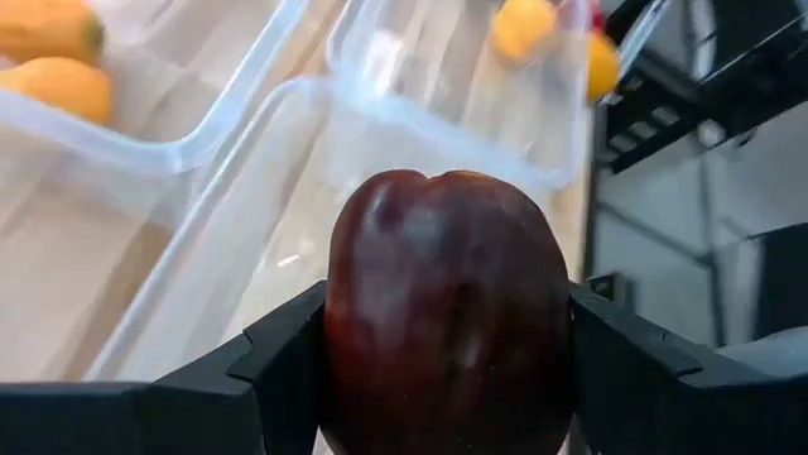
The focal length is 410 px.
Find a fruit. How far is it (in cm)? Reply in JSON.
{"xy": [450, 324], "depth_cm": 7.9}
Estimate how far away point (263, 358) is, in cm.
6.6
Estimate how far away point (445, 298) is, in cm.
7.9
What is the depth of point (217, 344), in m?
0.301
